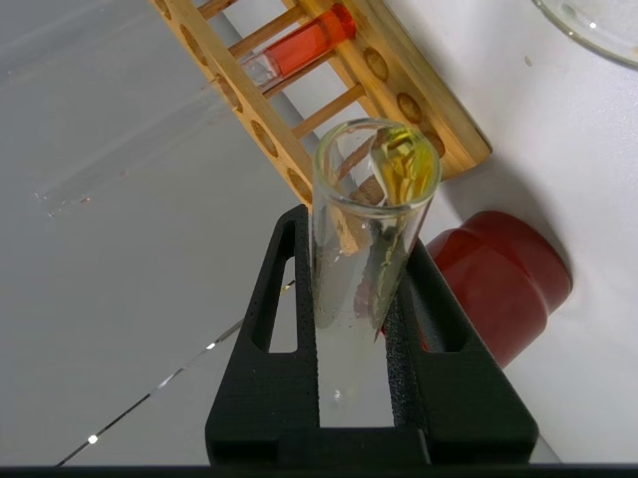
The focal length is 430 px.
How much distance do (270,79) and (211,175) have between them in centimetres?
21.8

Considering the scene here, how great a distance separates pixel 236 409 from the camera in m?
0.071

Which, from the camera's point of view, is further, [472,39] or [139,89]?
[139,89]

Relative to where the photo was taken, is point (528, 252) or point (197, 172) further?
point (197, 172)

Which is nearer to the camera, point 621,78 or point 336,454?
point 336,454

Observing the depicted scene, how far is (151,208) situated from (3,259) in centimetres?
14.2

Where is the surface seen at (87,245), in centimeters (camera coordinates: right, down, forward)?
(-21.9, 0.7, 39.7)

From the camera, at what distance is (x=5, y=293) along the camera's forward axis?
38.6cm

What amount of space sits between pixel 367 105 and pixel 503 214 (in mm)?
102

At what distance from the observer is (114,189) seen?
1.316 ft

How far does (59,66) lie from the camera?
397 millimetres

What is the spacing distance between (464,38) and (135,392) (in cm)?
39.3

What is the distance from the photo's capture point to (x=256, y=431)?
68mm

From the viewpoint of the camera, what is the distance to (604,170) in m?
0.169

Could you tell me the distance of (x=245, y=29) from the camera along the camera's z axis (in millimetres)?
390

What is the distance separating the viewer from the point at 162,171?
408mm

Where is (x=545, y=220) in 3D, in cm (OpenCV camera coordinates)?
(11.4, -0.9, 21.9)

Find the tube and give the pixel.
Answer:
(374, 198)
